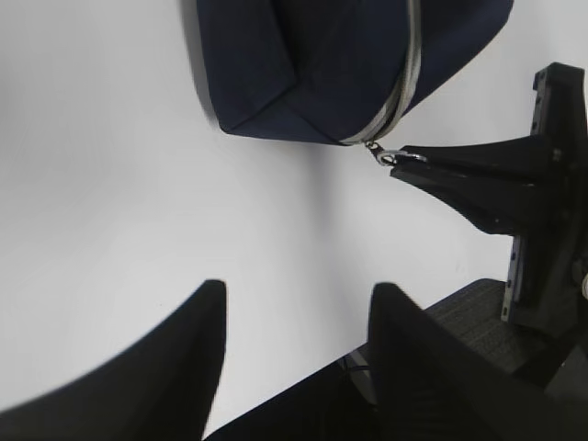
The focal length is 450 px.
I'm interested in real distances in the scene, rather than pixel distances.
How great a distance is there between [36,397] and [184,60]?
0.904 feet

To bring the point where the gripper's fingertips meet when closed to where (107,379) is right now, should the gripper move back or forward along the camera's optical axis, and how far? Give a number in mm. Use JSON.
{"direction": "back", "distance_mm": 50}

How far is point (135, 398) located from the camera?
0.064 meters

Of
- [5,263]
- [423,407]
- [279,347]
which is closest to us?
[423,407]

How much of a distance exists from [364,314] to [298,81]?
24.8 cm

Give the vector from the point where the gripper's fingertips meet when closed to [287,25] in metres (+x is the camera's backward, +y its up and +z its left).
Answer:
(-0.137, 0.134, 0.006)

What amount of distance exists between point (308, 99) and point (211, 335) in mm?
188

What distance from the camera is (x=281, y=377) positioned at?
0.391 metres

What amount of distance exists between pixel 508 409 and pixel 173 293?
0.325 meters

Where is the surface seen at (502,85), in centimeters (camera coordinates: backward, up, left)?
(-50.9, 13.3, -23.2)

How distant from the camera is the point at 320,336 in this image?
0.408 m

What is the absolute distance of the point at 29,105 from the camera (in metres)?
0.330

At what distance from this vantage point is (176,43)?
37.2cm

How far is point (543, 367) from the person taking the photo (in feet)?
1.726

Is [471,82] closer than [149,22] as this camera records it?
No

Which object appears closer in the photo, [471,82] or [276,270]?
[276,270]

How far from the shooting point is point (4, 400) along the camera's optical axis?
12.35 inches

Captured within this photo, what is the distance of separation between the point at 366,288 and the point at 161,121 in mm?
237

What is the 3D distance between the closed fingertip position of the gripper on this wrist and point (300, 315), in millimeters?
289

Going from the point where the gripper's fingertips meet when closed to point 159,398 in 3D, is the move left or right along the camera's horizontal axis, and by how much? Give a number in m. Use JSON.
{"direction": "left", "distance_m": 0.021}

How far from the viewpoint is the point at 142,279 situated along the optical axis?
35.3cm

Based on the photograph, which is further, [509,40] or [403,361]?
[509,40]

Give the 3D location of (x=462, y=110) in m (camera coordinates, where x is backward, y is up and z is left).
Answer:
(-0.486, 0.101, -0.180)

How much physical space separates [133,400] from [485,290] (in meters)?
0.494

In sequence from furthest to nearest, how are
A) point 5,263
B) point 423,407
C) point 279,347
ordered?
point 279,347 → point 5,263 → point 423,407

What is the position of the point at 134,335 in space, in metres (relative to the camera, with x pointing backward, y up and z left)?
(-0.348, -0.100, 0.122)

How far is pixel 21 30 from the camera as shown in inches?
12.99
